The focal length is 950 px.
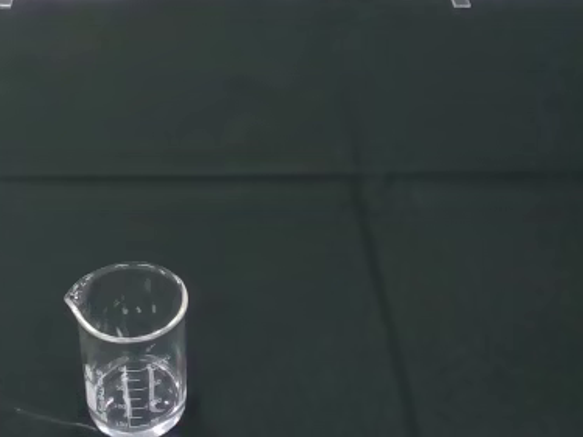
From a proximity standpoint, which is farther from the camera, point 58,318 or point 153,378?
point 58,318

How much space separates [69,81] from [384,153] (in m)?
0.310

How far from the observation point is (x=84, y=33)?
970mm

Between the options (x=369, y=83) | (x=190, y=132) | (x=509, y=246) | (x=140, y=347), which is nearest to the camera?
(x=140, y=347)

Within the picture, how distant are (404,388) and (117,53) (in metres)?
0.478

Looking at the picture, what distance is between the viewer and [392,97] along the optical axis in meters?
0.911

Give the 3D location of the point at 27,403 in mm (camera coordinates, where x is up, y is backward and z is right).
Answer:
(-121, -613, -172)

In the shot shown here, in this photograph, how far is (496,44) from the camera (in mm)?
995

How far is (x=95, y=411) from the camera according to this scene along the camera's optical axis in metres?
0.594

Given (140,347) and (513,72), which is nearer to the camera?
(140,347)

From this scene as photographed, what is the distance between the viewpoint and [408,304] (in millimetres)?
704

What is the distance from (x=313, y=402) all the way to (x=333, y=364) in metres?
0.036

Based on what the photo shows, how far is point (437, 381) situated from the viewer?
651mm

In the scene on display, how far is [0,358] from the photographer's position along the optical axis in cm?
63.9

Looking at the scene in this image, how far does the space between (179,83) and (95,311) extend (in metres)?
0.383

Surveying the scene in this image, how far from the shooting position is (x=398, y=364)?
2.165 ft

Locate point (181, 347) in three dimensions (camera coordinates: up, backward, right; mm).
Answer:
(-79, -574, -67)

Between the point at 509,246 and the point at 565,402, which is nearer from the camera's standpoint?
the point at 565,402

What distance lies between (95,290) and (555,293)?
0.348m

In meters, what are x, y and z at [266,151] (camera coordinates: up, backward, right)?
(0.059, -0.834, -0.022)

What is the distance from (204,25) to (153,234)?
13.03 inches

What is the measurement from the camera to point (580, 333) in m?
0.694

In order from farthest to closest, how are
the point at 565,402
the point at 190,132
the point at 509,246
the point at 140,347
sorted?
the point at 190,132 > the point at 509,246 > the point at 565,402 > the point at 140,347
